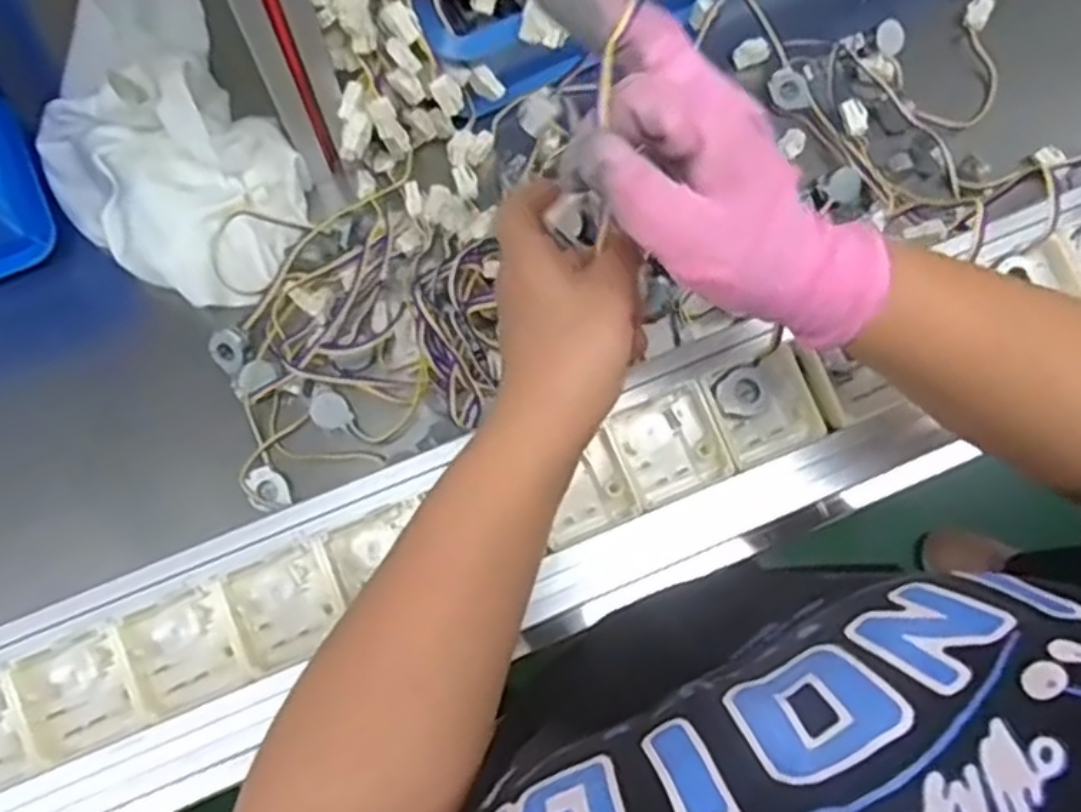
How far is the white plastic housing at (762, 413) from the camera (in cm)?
45.4
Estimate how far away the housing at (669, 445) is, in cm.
44.9
